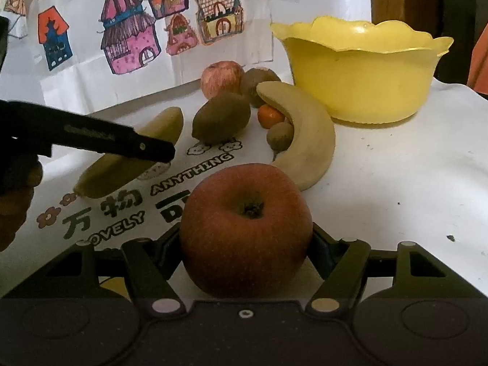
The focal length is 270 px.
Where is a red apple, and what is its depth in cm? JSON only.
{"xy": [247, 228], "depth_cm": 10.5}
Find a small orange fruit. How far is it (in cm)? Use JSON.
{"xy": [270, 115], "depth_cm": 30.0}
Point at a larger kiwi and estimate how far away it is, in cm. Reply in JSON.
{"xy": [221, 117], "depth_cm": 27.3}
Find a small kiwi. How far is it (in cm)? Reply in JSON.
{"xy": [279, 134], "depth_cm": 26.1}
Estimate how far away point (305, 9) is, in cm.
46.0
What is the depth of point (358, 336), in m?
0.04
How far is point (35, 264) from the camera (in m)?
0.17
